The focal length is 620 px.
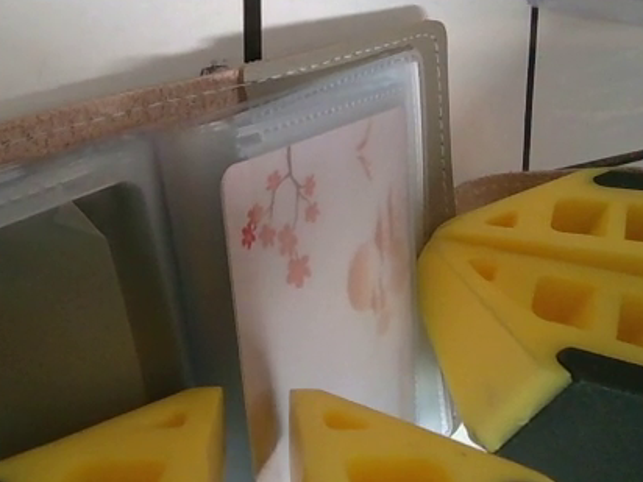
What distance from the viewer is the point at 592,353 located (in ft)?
0.35

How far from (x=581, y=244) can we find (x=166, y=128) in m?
0.08

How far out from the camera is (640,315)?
11.6cm

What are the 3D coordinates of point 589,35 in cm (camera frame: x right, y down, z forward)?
(8.2, -6.3, 19.5)

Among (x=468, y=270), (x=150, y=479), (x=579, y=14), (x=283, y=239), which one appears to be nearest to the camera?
(x=150, y=479)

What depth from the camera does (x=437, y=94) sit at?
5.40 inches

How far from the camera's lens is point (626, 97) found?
224mm

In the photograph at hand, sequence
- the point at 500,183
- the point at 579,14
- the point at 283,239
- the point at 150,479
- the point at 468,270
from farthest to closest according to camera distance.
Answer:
1. the point at 579,14
2. the point at 500,183
3. the point at 468,270
4. the point at 283,239
5. the point at 150,479

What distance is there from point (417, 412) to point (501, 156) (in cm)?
7.0

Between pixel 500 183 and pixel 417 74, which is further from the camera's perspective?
pixel 500 183

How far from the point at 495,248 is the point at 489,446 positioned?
38 millimetres

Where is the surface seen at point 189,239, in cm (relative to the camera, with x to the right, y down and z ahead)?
(-1.9, 0.0, 8.9)

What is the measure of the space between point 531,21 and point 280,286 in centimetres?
11.3

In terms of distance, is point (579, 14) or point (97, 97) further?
point (579, 14)

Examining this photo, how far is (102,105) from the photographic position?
81 millimetres

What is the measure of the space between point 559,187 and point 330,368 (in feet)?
0.21

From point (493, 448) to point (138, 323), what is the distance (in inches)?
2.98

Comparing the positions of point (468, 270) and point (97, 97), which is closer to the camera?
point (97, 97)

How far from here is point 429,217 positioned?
139 mm

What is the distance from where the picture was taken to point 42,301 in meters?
0.07

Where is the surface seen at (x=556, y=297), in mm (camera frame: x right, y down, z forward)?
(44, 10, 122)

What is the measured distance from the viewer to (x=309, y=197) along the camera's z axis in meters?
0.11

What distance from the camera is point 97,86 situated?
83 millimetres
